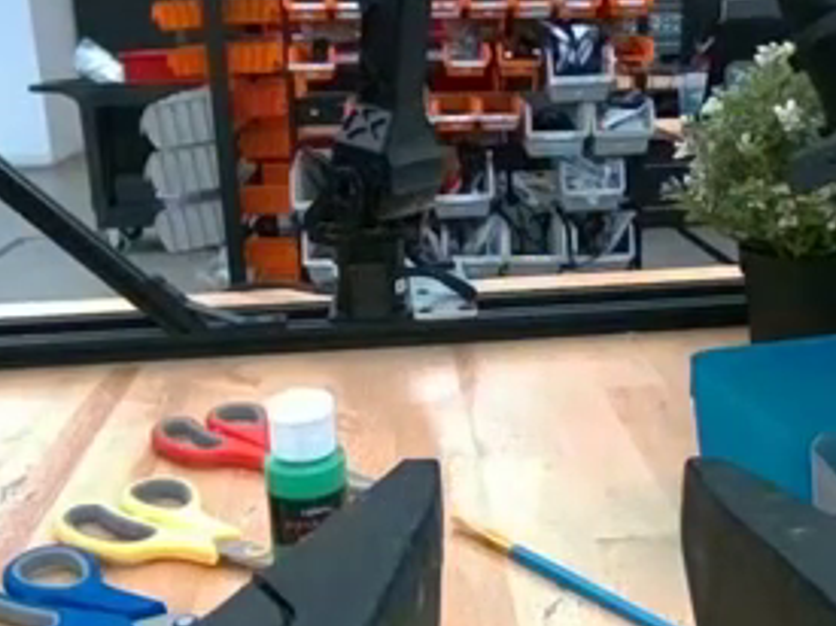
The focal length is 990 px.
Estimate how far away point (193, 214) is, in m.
2.968
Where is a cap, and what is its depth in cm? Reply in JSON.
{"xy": [299, 408], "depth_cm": 39.1}
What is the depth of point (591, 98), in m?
2.291
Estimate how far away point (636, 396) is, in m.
0.654
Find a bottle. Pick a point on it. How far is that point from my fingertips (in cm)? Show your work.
Where the fingertips would meet: at (560, 499), depth ~ 10.9 cm
Bottle: at (308, 472), depth ~ 39.2 cm
Forward = object depth - fingertip depth = 39.2 - 10.9 = 28.3 cm
Right of the fingertips ~ -7.3 cm
Down from the fingertips ~ 3.8 cm
Distance = sqrt(forward**2 + right**2 + down**2) = sqrt(28.3**2 + (-7.3)**2 + 3.8**2) = 29.5 cm
